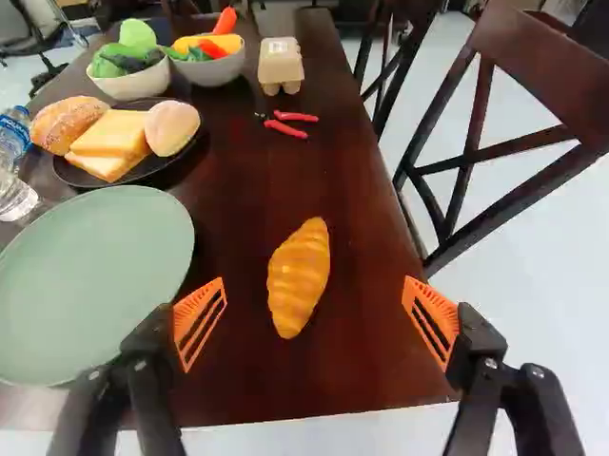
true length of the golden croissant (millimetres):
114
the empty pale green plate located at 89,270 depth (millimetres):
262
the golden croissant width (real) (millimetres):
62
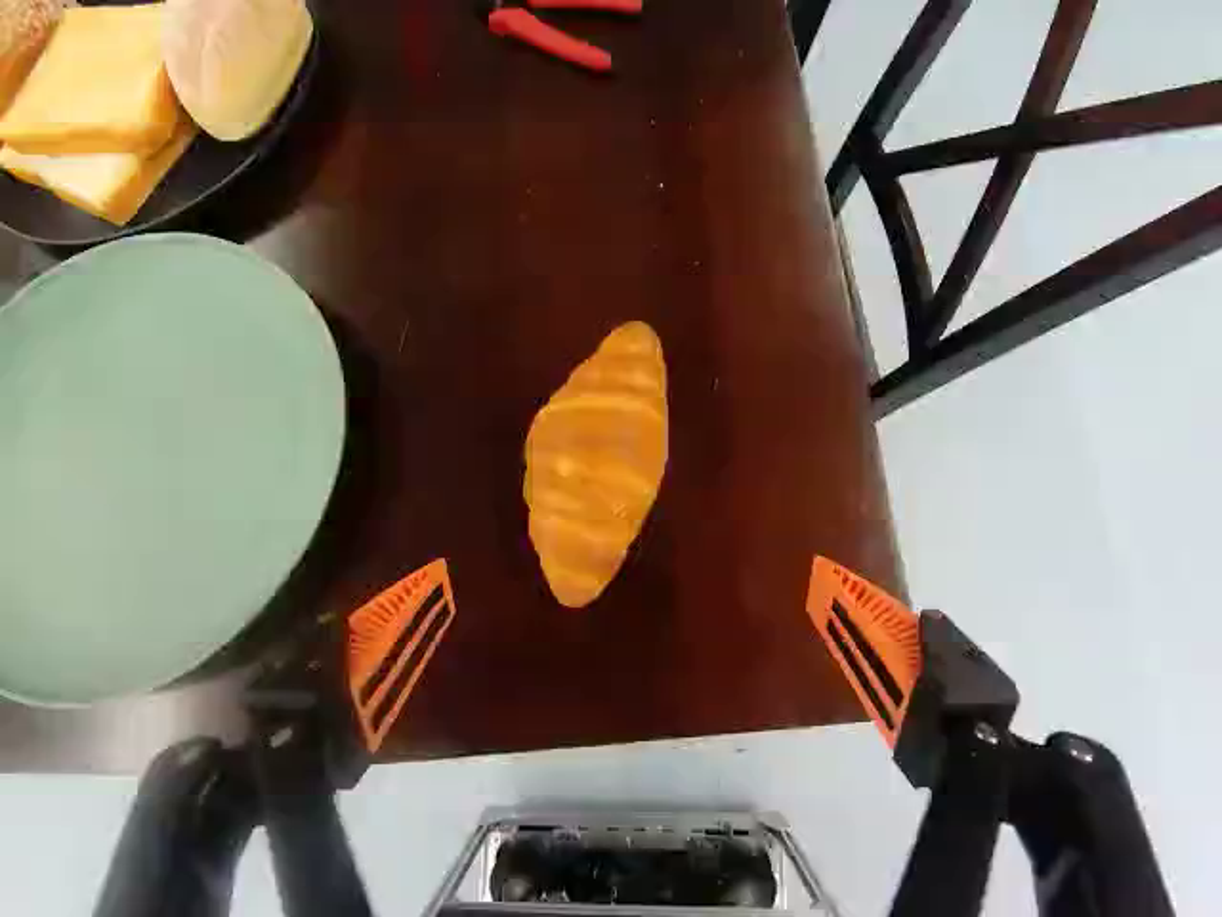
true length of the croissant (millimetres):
120
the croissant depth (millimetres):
197
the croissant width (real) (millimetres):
64
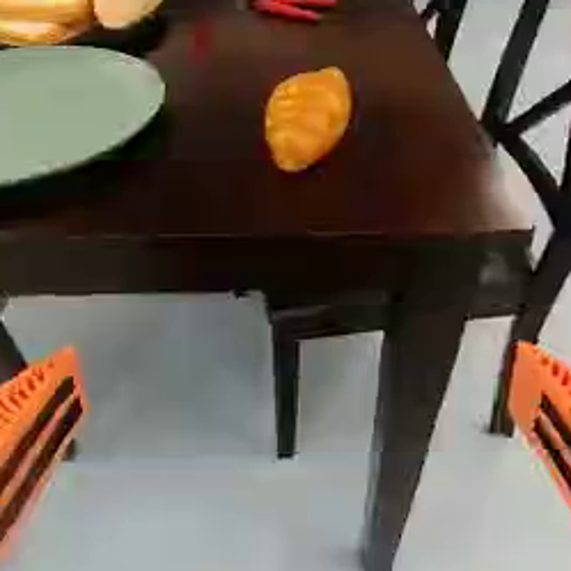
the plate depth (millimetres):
454
